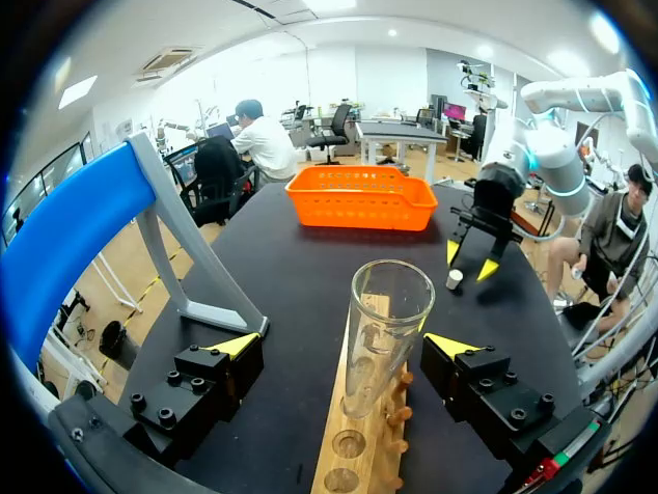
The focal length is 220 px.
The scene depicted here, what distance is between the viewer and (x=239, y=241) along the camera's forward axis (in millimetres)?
450

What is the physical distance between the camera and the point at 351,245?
1.325 ft

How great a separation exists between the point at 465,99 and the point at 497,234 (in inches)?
218.57

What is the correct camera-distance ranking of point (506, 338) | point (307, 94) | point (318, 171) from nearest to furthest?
point (506, 338), point (318, 171), point (307, 94)

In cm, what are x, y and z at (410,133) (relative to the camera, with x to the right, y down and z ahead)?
(64.1, -92.6, 152.2)

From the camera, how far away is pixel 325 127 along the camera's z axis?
3.59 m

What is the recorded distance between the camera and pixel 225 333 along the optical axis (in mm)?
273

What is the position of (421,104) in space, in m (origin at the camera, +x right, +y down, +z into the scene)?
(2.055, -3.302, 3.938)

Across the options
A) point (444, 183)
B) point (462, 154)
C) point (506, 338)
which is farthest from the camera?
point (462, 154)

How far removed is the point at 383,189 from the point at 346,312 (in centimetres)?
33.8

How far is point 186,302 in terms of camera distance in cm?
29.1

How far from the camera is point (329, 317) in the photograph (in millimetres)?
286

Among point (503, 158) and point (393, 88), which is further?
point (393, 88)

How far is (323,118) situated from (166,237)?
3.19 m

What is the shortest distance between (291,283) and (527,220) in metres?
2.88

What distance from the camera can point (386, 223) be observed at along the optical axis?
421 mm

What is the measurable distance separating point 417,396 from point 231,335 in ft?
0.82

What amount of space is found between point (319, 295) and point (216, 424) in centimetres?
23.5

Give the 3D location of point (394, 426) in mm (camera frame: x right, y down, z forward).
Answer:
(61, 171, 152)

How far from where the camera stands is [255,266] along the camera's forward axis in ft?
1.25

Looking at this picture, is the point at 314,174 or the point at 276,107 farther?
the point at 276,107

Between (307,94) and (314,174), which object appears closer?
(314,174)

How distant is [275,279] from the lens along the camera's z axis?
13.82 inches
